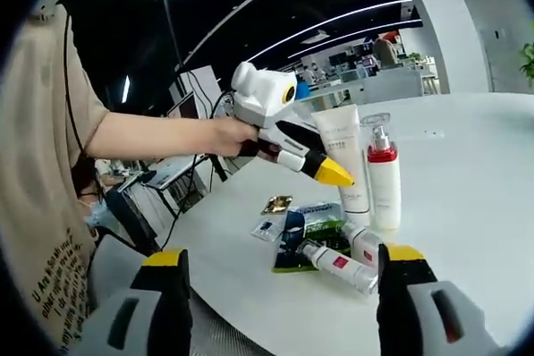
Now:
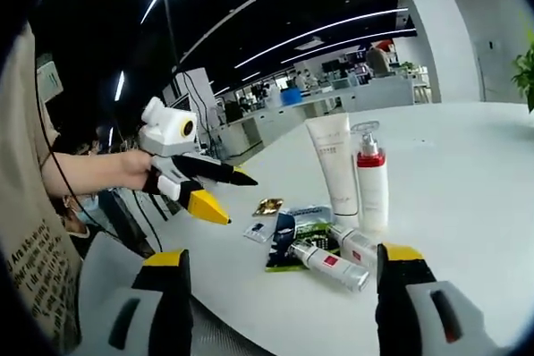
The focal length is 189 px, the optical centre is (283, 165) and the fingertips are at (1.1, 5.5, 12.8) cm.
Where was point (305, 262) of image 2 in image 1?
[314, 263]
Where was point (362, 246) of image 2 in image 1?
[374, 246]
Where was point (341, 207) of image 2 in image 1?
[352, 205]
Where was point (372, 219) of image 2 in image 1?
[384, 217]
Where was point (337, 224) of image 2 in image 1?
[348, 222]
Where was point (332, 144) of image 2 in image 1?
[341, 138]
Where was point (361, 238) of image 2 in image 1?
[373, 237]
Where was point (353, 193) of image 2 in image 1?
[364, 190]
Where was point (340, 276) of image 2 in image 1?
[350, 278]
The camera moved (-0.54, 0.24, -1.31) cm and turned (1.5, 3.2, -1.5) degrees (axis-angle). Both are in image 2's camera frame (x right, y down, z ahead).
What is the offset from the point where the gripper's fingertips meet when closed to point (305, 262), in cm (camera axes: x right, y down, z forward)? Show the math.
Same point in image 1: (314, 263)
Lens distortion: too large to triangulate
Depth by eye ≈ 23.1 cm
Right of the camera ≈ 3.0 cm
Down from the camera ≈ 13.2 cm
From the fingertips = (right, down, depth) - fingertips = (3.0, 13.2, 23.1) - (1.1, 5.5, 12.8) = (1.9, 7.7, 10.3) cm
Would closing now pinch that exact spot? no
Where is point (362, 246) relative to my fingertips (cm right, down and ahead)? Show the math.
Same point in image 1: (374, 246)
Lens distortion: too large to triangulate
Depth by eye ≈ 21.3 cm
Right of the camera ≈ 10.3 cm
Down from the camera ≈ 10.5 cm
From the fingertips = (right, down, depth) - fingertips = (10.3, 10.5, 21.3) - (1.1, 5.5, 12.8) = (9.2, 5.0, 8.5) cm
Would closing now pinch that exact spot? no
